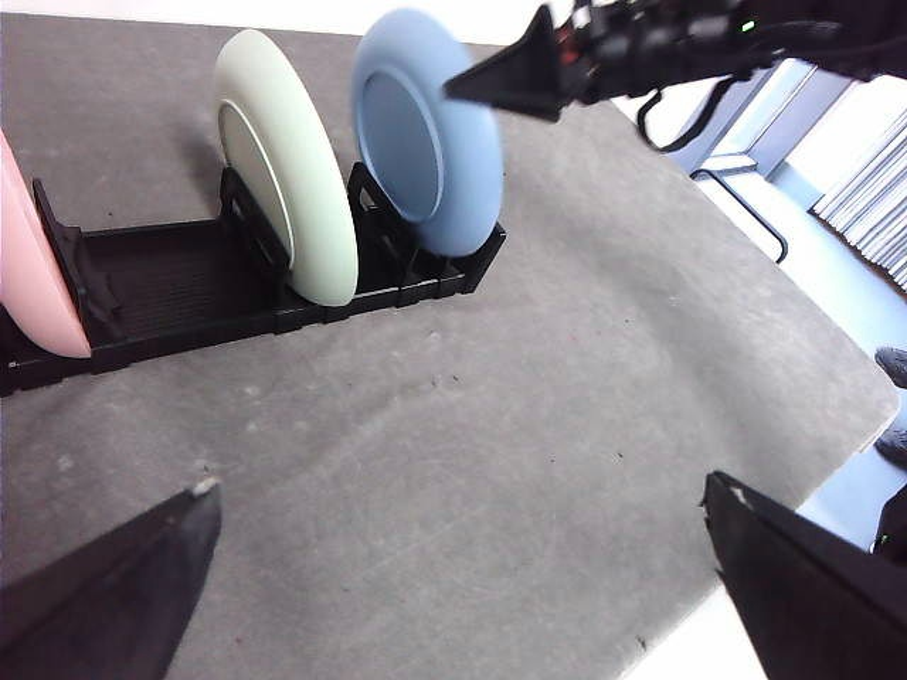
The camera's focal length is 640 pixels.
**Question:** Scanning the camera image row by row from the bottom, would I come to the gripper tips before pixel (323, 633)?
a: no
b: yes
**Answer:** a

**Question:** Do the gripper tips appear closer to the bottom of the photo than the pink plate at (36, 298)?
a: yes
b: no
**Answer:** a

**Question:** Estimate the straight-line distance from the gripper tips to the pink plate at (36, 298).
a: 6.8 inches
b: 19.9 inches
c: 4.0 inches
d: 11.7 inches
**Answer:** d

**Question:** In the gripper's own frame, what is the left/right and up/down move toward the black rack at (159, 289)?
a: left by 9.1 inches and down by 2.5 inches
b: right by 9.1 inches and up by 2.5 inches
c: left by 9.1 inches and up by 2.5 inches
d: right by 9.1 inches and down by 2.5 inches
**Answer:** a

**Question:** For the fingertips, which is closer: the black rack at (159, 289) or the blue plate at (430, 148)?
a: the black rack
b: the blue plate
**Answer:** b

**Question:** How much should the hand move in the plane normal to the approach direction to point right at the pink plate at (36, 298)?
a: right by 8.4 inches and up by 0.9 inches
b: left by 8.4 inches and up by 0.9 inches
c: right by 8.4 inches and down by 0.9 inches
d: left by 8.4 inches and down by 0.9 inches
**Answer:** d

